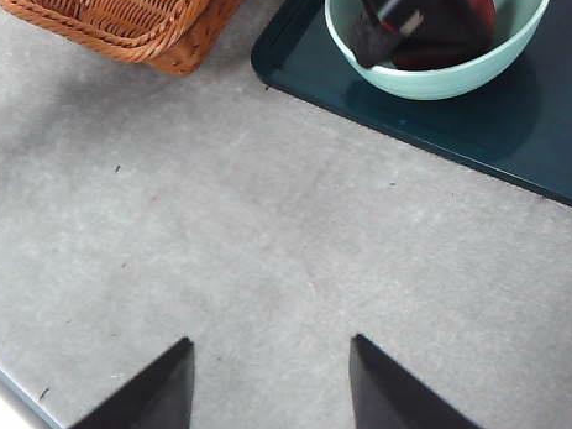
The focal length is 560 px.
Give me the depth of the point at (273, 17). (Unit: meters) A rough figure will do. About 0.41m.
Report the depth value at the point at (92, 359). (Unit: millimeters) Its depth is about 342mm.
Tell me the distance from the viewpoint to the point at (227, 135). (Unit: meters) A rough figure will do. 0.38m, roughly.
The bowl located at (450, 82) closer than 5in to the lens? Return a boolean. false
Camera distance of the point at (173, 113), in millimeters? 406mm.
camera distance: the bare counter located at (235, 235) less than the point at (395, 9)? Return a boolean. false
